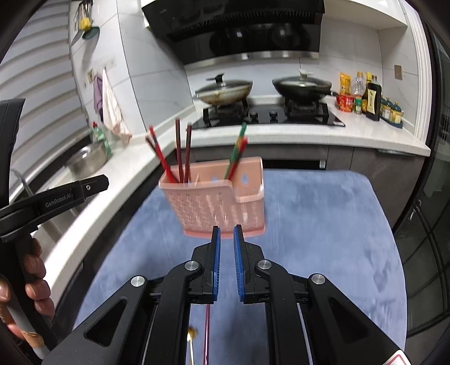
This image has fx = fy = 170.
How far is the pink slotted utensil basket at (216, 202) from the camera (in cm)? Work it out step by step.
Actual size ≈ 18.0 cm
Edges: (169, 203), (264, 195)
Apparent size = √((264 − 169)² + (203 − 195)²) = 95 px
Distance from the camera = focal length × actual size / apparent size = 170 × 18.0 / 95 = 32.2 cm
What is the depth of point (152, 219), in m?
0.45
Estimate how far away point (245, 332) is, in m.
0.21
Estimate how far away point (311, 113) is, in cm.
74.0
